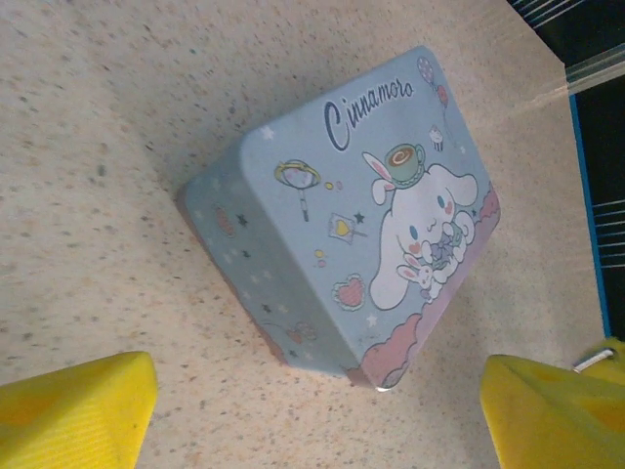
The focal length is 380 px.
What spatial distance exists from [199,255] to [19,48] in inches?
4.82

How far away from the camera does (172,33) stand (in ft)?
0.704

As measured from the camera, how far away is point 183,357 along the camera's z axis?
0.619 ft

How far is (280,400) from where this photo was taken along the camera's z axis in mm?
218

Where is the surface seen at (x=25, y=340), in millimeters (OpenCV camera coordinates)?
(-116, 43, 152)

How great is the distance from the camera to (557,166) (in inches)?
22.84

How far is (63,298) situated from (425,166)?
0.626 feet

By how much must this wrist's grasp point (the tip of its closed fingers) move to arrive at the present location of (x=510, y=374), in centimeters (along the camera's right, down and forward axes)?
(4.1, -0.4, -1.3)

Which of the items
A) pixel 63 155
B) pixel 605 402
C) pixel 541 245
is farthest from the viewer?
pixel 541 245

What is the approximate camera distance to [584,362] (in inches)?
7.81

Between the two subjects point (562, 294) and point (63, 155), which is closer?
point (63, 155)

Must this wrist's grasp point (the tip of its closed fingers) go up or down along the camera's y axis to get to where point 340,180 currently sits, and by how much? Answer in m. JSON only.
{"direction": "up", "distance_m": 0.058}

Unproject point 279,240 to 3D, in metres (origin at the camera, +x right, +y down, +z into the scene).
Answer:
(-0.013, 0.003, 0.150)

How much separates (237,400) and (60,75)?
18.2cm

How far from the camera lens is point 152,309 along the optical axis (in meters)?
0.184

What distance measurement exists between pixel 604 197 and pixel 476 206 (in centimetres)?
60.6

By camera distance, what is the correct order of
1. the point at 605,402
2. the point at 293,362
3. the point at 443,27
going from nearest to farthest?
1. the point at 605,402
2. the point at 293,362
3. the point at 443,27

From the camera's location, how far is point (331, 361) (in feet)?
0.580

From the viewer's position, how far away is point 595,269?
2.015 feet

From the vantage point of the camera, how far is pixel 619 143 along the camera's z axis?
675mm

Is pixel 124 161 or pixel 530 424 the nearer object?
pixel 530 424

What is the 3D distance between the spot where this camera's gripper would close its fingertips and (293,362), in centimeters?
12.1

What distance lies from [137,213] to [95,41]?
0.089m

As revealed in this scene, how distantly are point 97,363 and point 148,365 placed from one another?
0.012m

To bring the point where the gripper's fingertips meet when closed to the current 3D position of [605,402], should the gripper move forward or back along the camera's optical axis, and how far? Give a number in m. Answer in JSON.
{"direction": "back", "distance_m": 0.024}

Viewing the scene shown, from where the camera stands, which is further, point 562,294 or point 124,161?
point 562,294

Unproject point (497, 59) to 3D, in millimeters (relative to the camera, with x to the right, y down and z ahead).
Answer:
(247, -234, 503)
